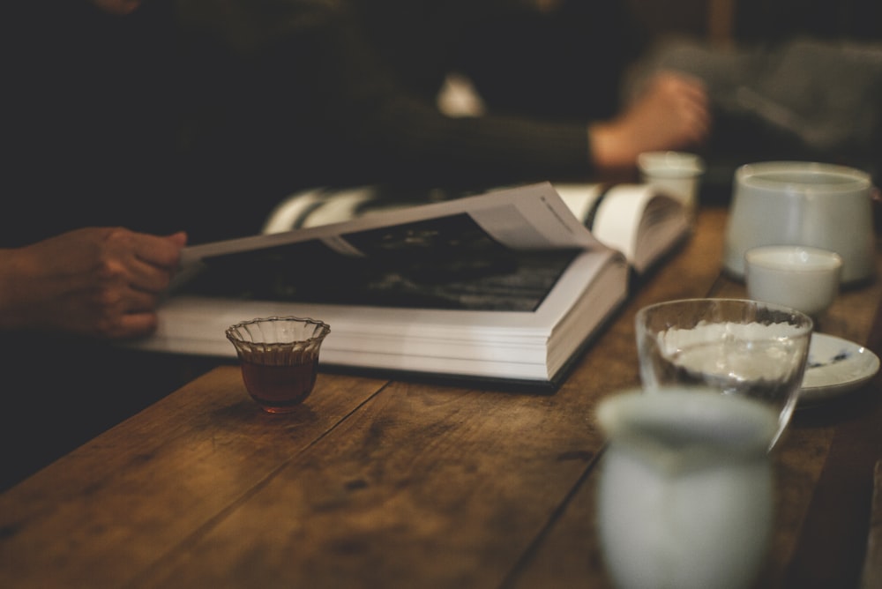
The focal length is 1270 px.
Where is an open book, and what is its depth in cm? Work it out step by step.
Location: (433, 279)
Edge pixels: (160, 310), (684, 231)
Apparent size = sqrt((684 - 160)^2 + (310 - 231)^2) = 530 px
Actual size ≈ 34.1 cm
Distance = focal length * actual size / apparent size = 1270 * 34.1 / 530 = 81.7 cm
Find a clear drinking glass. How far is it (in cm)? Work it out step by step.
Location: (727, 350)
Edge pixels: (637, 334), (804, 364)
Apparent size = sqrt((804 - 637)^2 + (364 - 334)^2) = 170 px
Actual size ≈ 8.8 cm
Distance = focal length * actual size / apparent size = 1270 * 8.8 / 170 = 65.7 cm
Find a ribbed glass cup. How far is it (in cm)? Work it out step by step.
Location: (279, 359)
Edge pixels: (278, 316), (279, 413)
Apparent size = sqrt((279 - 278)^2 + (413 - 316)^2) = 97 px
Actual size ≈ 5.4 cm
Distance = focal length * actual size / apparent size = 1270 * 5.4 / 97 = 70.7 cm
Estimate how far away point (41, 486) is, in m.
0.657
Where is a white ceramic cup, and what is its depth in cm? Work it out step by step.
Location: (803, 212)
Edge pixels: (732, 205), (871, 219)
Apparent size = sqrt((871 - 732)^2 + (219 - 205)^2) = 140 px
Actual size ≈ 10.2 cm
Distance = focal length * actual size / apparent size = 1270 * 10.2 / 140 = 92.5 cm
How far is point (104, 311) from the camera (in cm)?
81.9
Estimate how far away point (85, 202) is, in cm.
106.6
